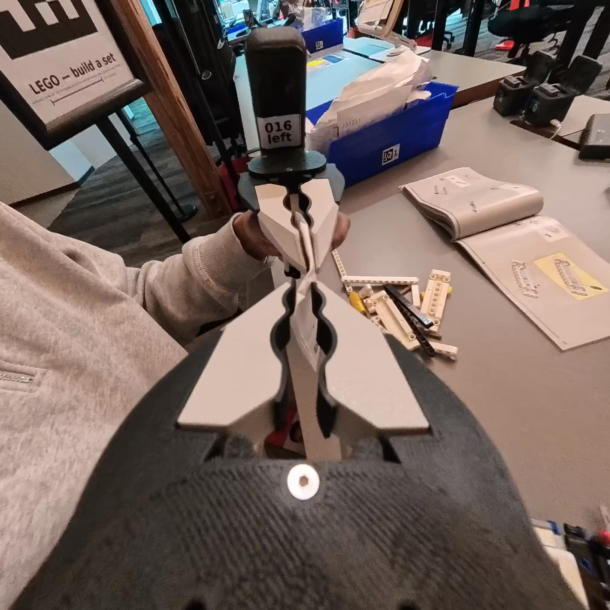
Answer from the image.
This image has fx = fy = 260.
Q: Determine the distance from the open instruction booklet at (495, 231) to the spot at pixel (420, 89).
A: 34.0 centimetres.
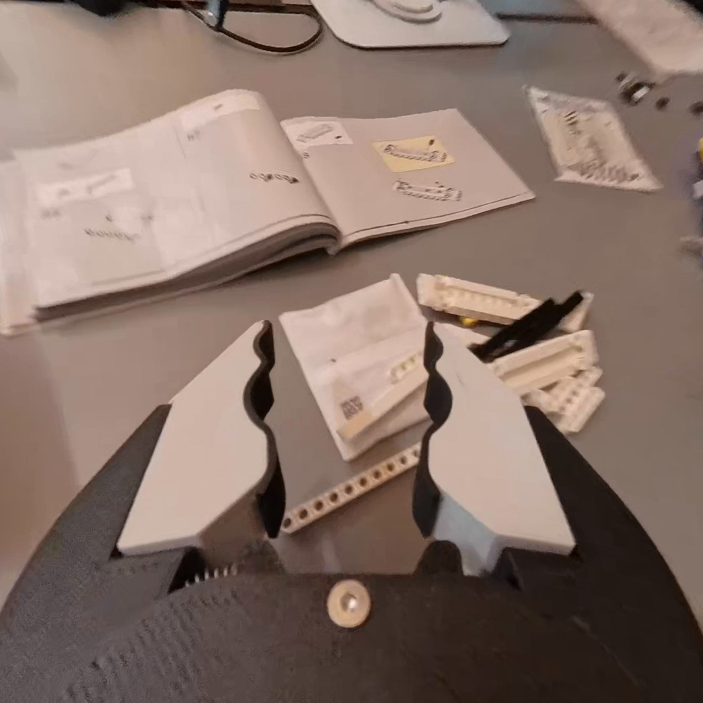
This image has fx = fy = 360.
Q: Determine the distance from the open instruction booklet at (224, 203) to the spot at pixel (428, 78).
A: 28.9 centimetres.
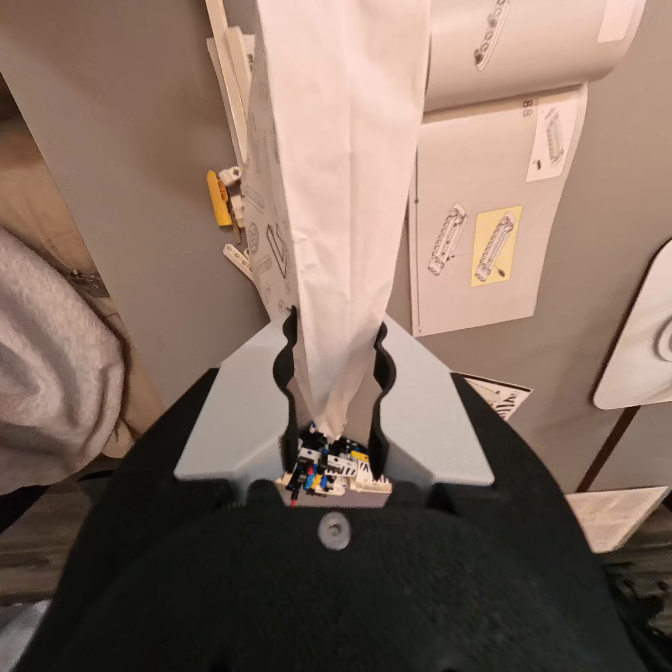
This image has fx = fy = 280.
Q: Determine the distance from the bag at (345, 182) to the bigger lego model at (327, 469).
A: 29.1 centimetres.
